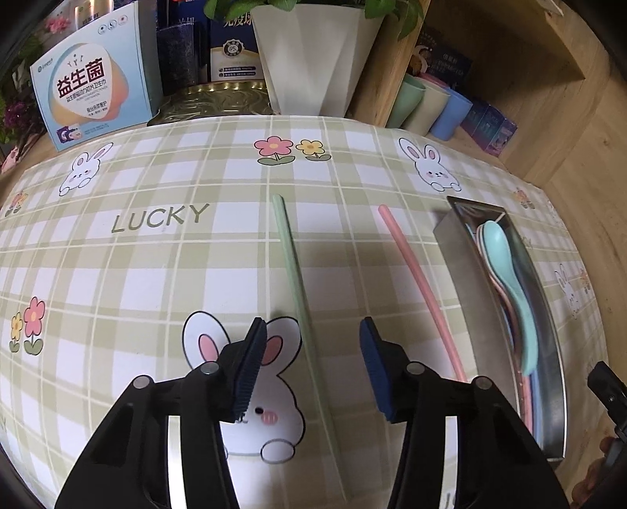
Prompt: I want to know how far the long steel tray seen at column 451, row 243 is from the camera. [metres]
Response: roughly 0.179 metres

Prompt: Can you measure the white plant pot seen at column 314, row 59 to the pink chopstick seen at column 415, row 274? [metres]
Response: roughly 0.260 metres

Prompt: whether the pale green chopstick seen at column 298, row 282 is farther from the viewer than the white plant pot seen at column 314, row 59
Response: no

